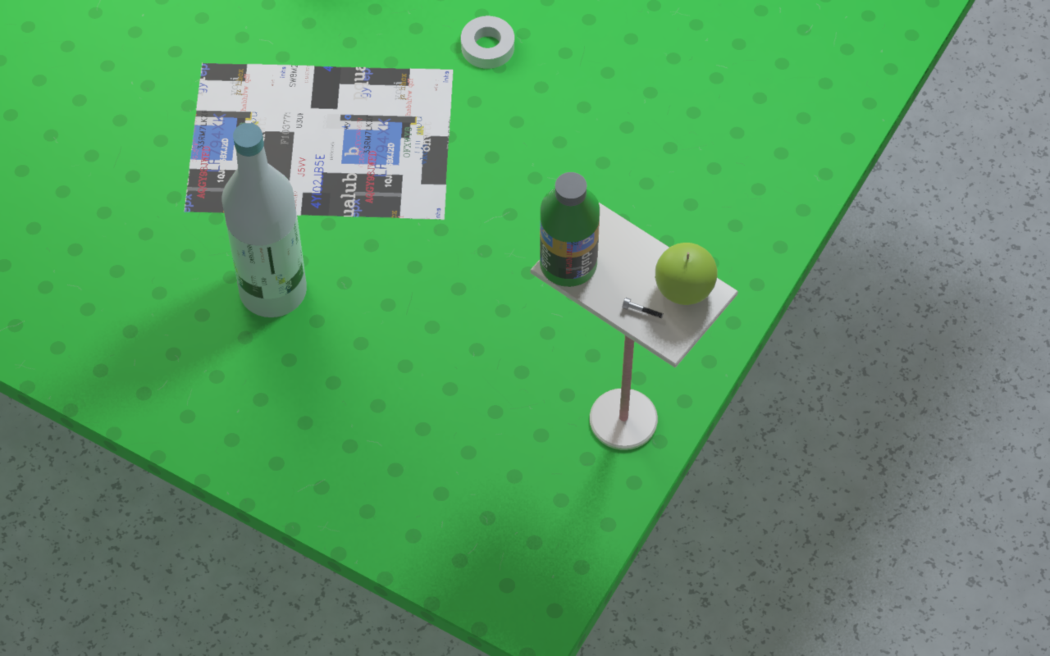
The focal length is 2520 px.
Using depth, how far is the bolt at (641, 308) from the bottle at (569, 232) in m? Answer in JSON.
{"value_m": 0.12}
Please tell me the depth of the bolt at (641, 308) as seen from the camera. [m] Answer in JSON.
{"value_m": 2.46}
Distance from camera to the surface at (75, 242): does it exceed 1.5 metres? Answer in JSON.
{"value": true}
Compute the norm of the vector from the surface at (600, 220) to the surface at (796, 331). [m] Answer in JSON.
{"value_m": 1.33}
please estimate depth for the bottle at (569, 232)
[m] Answer in JSON.
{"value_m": 2.40}
